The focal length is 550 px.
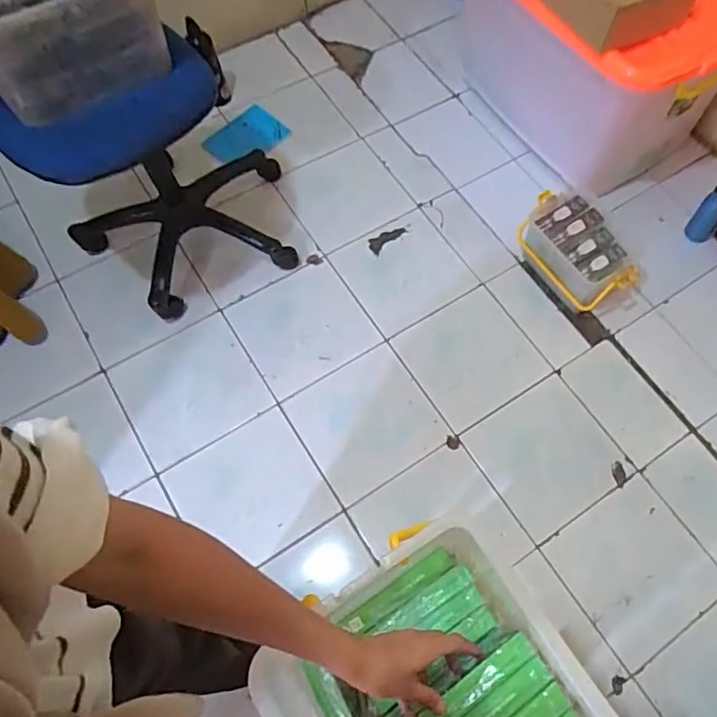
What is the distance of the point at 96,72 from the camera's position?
91.4 cm

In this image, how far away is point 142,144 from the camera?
968 millimetres

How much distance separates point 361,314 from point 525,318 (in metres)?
0.399

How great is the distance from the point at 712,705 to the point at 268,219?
4.631ft

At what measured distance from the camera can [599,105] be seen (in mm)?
1187

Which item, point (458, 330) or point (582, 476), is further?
point (458, 330)

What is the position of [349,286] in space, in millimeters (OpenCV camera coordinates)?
(-11, -170, 1351)

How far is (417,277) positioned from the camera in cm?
136.9

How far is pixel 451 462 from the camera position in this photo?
1194mm

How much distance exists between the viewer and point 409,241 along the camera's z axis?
1412mm

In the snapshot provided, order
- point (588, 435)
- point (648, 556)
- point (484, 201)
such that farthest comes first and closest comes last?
point (484, 201)
point (588, 435)
point (648, 556)

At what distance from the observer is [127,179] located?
1.285 meters

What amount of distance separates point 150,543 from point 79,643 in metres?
0.121

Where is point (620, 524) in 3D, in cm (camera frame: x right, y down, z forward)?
(56.5, 35.6, 110.5)

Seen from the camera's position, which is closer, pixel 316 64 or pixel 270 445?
pixel 270 445

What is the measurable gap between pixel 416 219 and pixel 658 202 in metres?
0.648

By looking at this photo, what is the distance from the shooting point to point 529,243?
1305 mm

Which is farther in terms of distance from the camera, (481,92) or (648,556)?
(481,92)

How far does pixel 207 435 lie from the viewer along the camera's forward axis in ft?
4.083

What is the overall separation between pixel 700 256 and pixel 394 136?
0.878 meters

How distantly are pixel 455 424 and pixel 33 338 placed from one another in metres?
0.954

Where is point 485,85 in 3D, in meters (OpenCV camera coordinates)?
(0.367, -0.761, 1.541)

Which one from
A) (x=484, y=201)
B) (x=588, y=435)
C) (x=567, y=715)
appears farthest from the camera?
(x=484, y=201)
